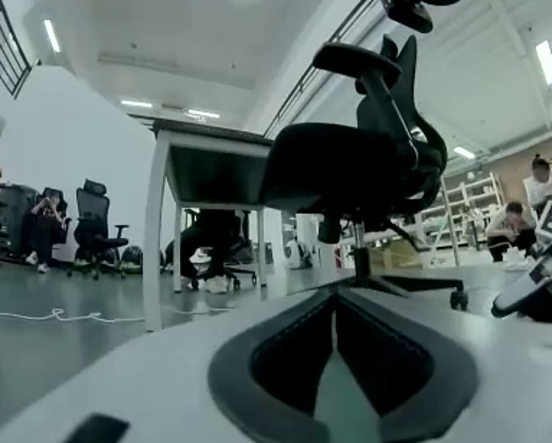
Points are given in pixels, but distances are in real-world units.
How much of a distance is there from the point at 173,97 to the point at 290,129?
853.1 centimetres

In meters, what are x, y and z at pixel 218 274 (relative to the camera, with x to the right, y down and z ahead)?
(-0.446, 0.412, 1.720)

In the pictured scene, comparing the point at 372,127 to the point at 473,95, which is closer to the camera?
the point at 372,127

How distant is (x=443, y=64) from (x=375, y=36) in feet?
4.18

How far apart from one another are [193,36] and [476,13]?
20.802 ft

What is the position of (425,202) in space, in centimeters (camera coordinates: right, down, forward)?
(52.0, -5.2, 64.7)

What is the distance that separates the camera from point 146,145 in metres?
3.57

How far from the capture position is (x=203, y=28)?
4.39 m

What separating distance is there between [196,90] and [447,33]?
739.0cm

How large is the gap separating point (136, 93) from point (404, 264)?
911.0cm

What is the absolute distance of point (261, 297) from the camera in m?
1.46

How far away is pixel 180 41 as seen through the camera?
4.75 metres

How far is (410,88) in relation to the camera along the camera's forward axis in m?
0.57

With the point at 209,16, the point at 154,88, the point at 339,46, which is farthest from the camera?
the point at 154,88

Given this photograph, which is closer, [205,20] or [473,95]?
[473,95]

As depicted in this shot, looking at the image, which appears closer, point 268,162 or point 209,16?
point 268,162

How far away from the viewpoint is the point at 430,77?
88.28 inches

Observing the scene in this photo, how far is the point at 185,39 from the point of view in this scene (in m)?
4.72

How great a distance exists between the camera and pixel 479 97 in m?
2.39

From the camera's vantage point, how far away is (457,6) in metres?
1.11

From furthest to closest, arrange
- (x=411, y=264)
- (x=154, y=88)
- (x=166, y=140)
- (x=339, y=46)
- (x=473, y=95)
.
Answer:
(x=154, y=88), (x=473, y=95), (x=411, y=264), (x=166, y=140), (x=339, y=46)

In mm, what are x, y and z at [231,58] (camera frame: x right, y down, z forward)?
(-1523, -4624, 5380)

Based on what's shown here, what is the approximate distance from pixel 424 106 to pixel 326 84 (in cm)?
192.4
